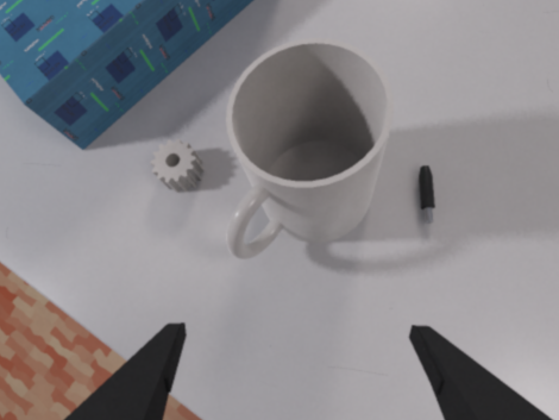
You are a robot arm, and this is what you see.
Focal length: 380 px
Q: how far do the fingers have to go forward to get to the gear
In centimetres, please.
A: ~18.7 cm
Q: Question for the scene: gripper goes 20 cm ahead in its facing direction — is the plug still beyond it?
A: no
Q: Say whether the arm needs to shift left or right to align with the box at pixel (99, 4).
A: left
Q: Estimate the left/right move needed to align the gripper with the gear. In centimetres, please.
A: left 7.3 cm
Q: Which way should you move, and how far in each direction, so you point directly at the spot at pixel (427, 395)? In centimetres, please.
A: right 9.2 cm / down 12.0 cm
